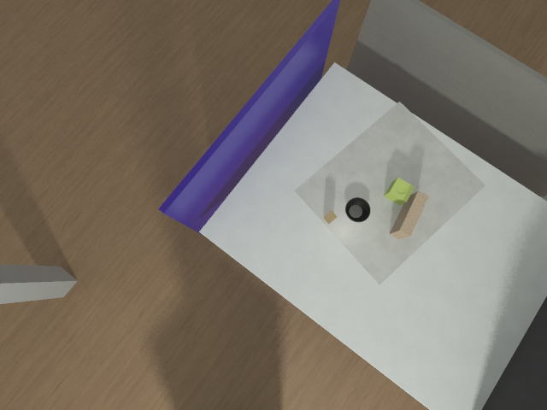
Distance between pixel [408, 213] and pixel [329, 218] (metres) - 0.248 meters
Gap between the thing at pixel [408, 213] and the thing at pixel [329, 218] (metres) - 0.195 meters
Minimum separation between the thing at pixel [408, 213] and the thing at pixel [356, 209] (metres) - 0.092 meters
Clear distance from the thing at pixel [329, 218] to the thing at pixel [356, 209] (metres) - 0.041 meters
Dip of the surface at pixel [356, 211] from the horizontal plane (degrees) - 1°
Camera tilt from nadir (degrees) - 11°
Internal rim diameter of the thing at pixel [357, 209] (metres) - 0.082 meters
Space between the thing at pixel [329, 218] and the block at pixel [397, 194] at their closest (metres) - 0.198 meters
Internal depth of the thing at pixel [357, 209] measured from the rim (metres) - 0.031 meters
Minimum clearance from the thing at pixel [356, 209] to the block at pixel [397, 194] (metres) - 0.072 meters
